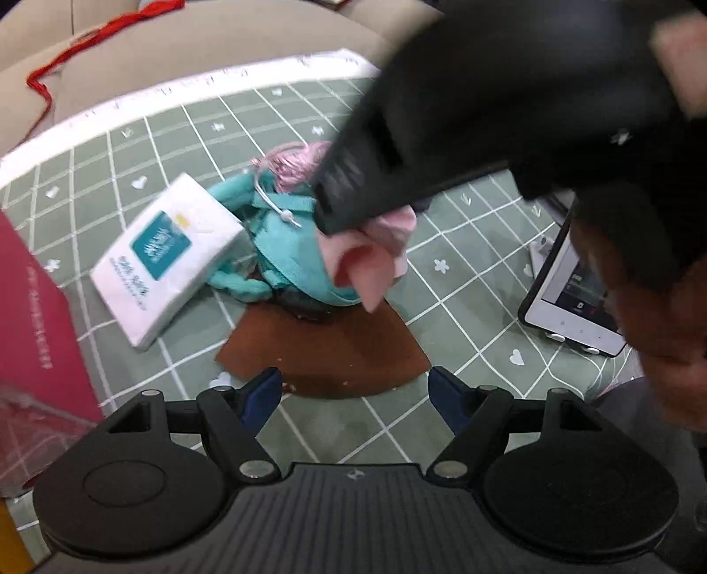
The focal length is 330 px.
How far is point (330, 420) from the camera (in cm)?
18.2
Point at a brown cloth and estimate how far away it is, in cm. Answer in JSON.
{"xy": [327, 353], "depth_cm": 19.8}
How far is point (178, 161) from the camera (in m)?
0.253
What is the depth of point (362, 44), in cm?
53.9
